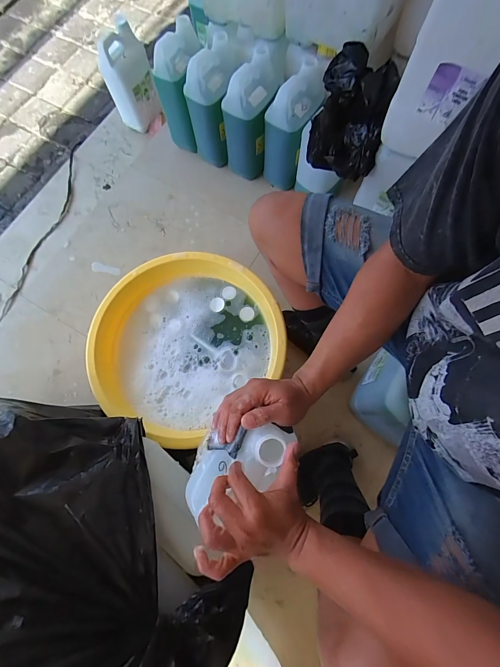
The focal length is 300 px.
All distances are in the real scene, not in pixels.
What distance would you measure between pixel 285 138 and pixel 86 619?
1.097 metres

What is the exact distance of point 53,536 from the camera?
17.44 inches

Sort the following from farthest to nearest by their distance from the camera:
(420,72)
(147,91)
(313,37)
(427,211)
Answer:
1. (147,91)
2. (313,37)
3. (420,72)
4. (427,211)

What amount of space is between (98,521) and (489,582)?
1.681ft

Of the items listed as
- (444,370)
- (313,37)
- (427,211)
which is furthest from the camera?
(313,37)

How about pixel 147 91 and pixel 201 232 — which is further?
pixel 147 91

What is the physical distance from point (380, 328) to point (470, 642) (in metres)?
0.319

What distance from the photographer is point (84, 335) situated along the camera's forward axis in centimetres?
96.0

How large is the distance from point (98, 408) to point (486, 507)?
29.94 inches

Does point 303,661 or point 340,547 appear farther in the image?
point 303,661

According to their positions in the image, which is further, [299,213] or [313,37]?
[313,37]

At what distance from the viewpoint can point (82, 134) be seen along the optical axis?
1.596 m

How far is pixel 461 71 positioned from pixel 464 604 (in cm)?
76.7

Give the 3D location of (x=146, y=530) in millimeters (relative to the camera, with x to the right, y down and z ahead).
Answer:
(-169, 322, 497)

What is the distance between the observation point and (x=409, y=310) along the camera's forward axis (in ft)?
1.411

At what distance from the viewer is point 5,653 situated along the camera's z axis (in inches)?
14.02

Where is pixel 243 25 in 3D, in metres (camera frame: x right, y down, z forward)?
(-0.017, -0.869, 0.854)

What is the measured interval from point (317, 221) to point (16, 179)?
1.771 metres

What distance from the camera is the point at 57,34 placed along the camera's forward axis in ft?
6.047

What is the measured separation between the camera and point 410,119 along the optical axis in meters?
0.628

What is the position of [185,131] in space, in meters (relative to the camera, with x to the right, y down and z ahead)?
(-0.229, -0.718, 1.076)

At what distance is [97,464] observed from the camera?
514 mm

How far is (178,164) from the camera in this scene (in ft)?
3.702
